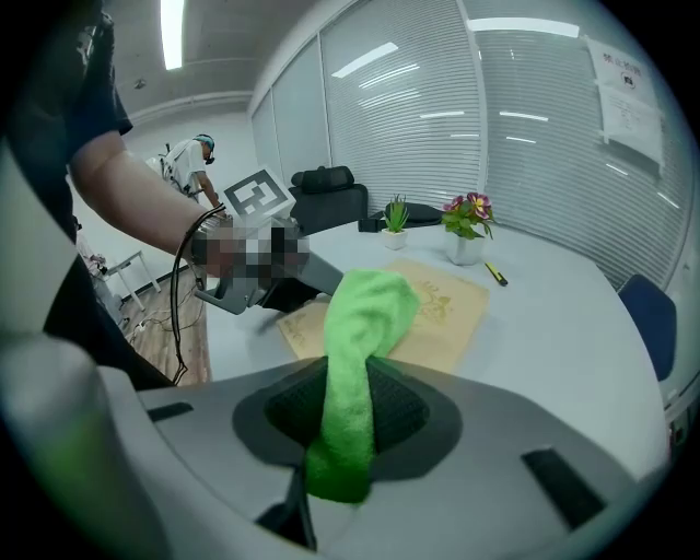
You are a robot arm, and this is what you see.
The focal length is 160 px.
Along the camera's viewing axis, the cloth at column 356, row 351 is ten centimetres out.
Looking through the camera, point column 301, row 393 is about seven centimetres away.
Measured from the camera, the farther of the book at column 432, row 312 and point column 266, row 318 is point column 266, row 318.
